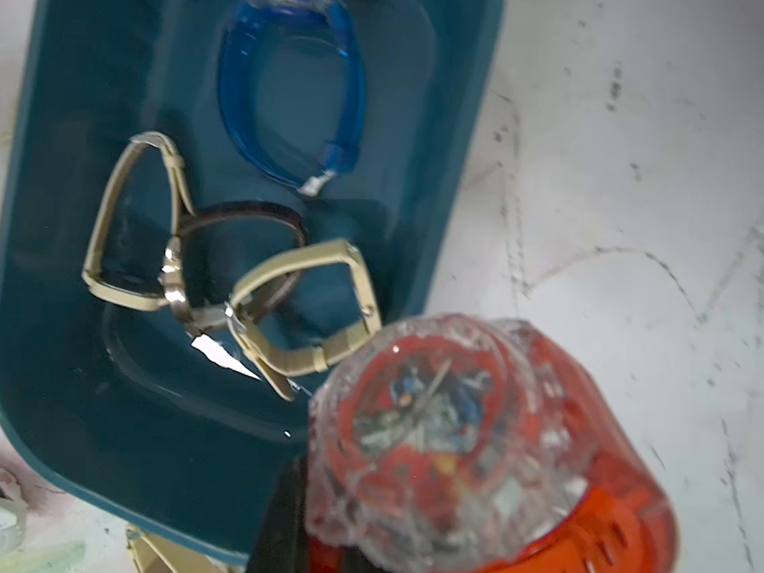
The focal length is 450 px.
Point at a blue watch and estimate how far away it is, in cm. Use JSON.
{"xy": [293, 1], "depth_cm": 18.0}
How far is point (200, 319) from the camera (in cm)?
21.4
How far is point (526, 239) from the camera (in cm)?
20.4
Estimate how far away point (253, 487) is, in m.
0.196
